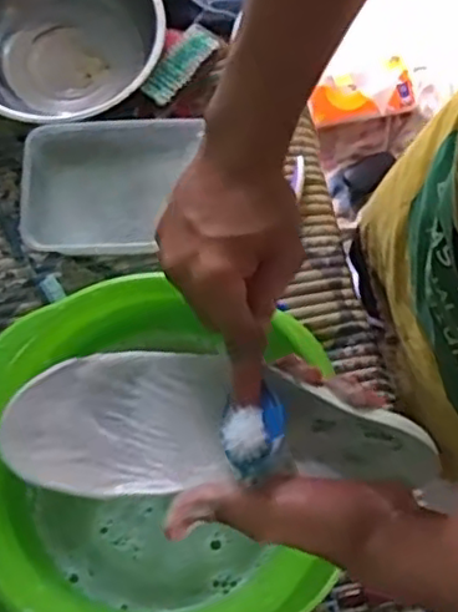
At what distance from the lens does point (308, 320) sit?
70.7 cm

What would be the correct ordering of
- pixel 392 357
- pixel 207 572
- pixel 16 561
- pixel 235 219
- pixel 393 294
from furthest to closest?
pixel 392 357
pixel 393 294
pixel 207 572
pixel 16 561
pixel 235 219

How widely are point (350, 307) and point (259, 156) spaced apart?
30.6 cm

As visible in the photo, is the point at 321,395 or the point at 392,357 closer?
the point at 321,395

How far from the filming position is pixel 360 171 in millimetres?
1537

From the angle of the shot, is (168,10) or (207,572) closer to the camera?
(207,572)

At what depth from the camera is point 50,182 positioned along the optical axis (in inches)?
26.87

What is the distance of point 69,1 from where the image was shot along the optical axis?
2.499 ft

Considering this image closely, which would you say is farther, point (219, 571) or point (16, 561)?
point (219, 571)

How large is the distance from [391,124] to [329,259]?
913 mm

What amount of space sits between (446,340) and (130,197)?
1.046 feet

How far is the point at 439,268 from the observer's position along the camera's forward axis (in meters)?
0.513

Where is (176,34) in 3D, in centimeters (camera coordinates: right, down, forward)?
(-5.3, -27.3, 74.0)

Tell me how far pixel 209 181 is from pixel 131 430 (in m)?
0.159

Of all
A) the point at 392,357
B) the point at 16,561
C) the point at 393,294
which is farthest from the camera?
the point at 392,357

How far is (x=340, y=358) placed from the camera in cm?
70.3

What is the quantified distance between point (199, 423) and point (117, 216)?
28.9 centimetres

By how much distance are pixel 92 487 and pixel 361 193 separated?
1.199 metres

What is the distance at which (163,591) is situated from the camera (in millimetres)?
606

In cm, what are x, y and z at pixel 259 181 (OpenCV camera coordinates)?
(1.8, -7.4, 44.0)

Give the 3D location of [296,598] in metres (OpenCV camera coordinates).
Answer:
(0.047, 0.199, 0.536)

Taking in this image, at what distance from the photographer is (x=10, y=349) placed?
1.885 feet

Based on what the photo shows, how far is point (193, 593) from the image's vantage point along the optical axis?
0.605 metres
